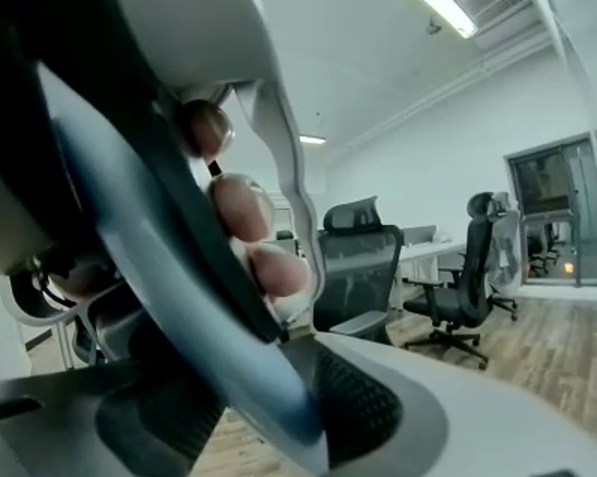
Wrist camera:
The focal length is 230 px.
Input: Depth to the surface at (344,197), please.
(a) 3.0 m
(b) 1.6 m
(c) 5.5 m
Output: (c) 5.5 m
Input: Depth to the surface at (381,42), please.
(a) 4.2 m
(b) 6.7 m
(c) 10.7 m
(d) 2.6 m
Output: (d) 2.6 m
Input: Depth to the surface at (428,158), please.
(a) 2.3 m
(b) 3.5 m
Output: (b) 3.5 m
